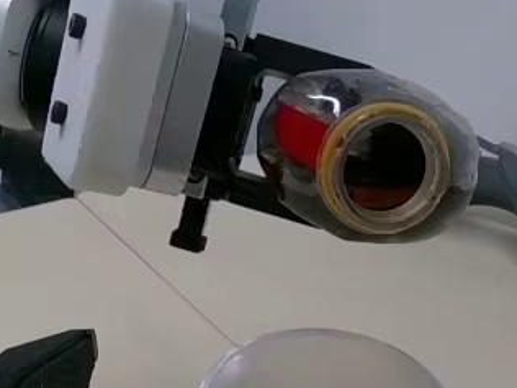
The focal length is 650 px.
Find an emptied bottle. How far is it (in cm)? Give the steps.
Pixel: (364, 153)
Edge pixels: (365, 240), (371, 71)
Size in the image = √((371 − 365)² + (240 − 71)²) = 169 px
Real size ≈ 4.1 cm
Depth = focal length × real size ÷ size in the image = 650 × 4.1 ÷ 169 = 15.8 cm
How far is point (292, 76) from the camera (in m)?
0.186
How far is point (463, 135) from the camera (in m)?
0.144
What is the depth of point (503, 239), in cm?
62.5
